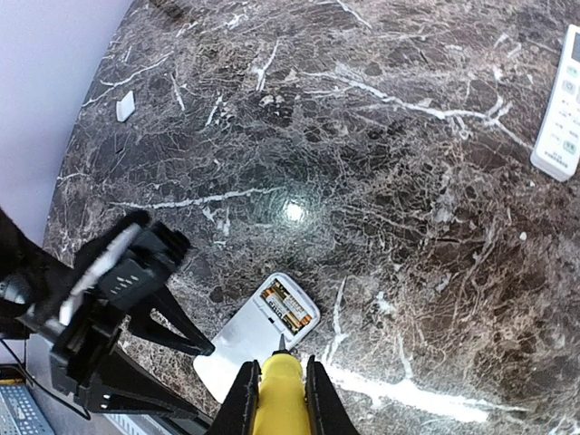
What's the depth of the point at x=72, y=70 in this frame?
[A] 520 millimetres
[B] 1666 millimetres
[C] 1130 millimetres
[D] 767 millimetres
A

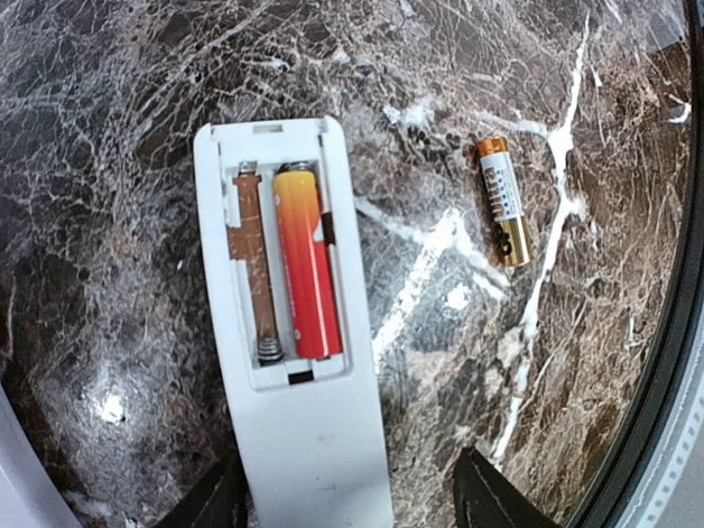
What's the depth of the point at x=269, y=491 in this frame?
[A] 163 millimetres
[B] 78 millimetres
B

